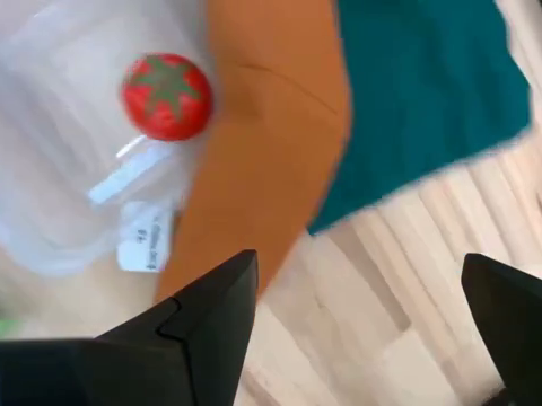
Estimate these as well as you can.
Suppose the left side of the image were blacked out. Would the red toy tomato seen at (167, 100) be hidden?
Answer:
yes
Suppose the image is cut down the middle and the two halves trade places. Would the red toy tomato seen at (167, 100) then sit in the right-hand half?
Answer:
yes
